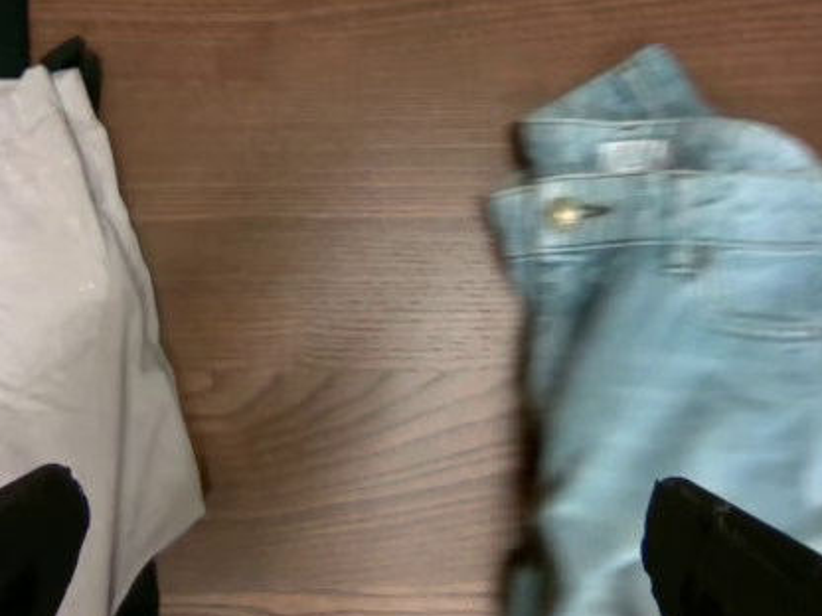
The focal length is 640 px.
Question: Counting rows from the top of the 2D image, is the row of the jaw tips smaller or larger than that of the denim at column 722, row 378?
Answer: larger

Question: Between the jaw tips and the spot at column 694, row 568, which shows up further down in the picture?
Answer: the spot at column 694, row 568

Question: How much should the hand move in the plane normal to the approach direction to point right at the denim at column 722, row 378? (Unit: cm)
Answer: 19.7 cm to the right, 13.5 cm down

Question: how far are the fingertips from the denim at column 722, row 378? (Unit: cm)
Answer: 32.6 cm

